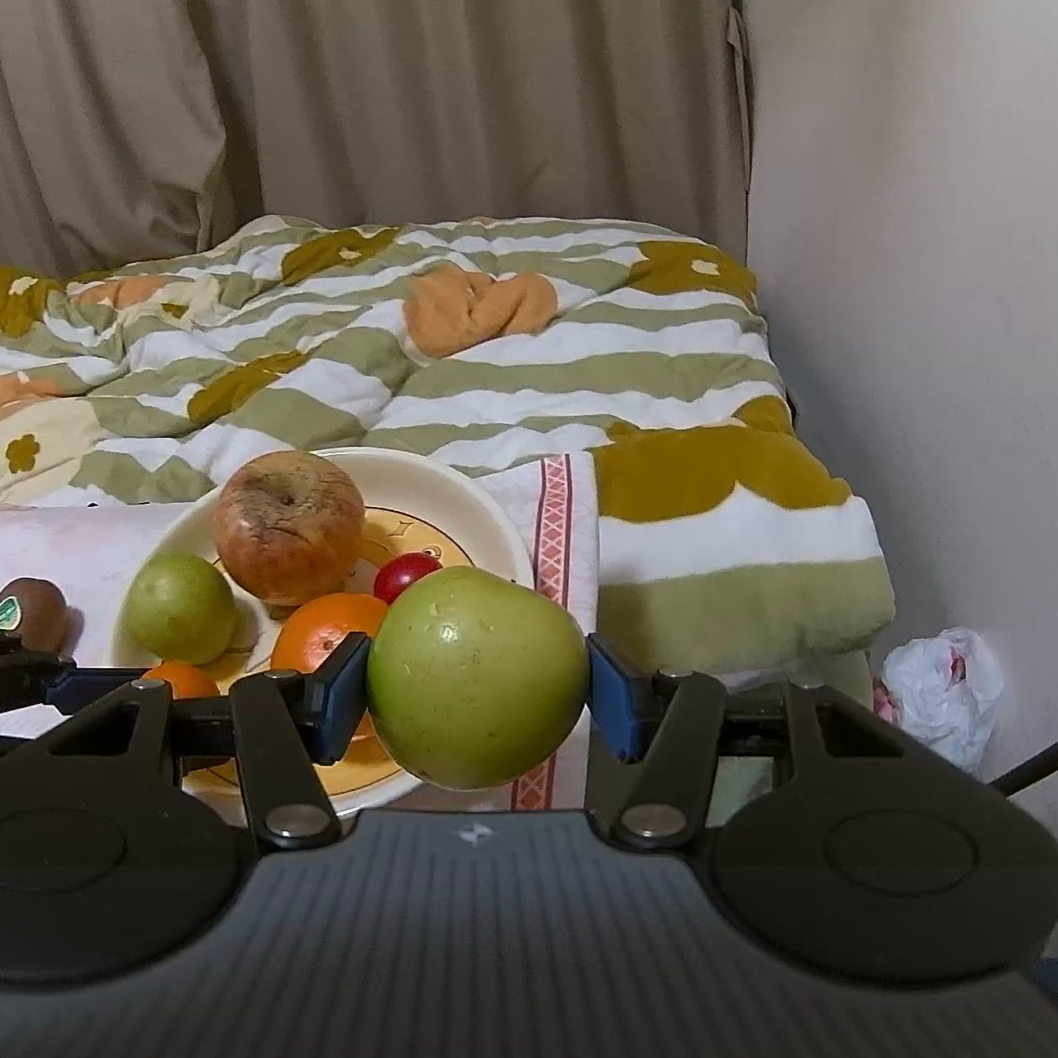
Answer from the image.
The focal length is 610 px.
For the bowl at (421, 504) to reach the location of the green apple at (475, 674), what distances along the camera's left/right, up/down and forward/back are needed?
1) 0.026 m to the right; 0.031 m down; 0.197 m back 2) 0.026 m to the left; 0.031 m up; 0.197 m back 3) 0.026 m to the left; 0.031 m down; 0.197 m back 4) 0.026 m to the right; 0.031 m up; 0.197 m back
1
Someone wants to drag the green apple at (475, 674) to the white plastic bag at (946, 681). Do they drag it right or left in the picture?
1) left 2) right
2
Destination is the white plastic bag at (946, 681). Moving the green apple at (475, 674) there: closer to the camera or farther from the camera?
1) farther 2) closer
1
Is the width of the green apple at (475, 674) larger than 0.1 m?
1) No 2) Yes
1
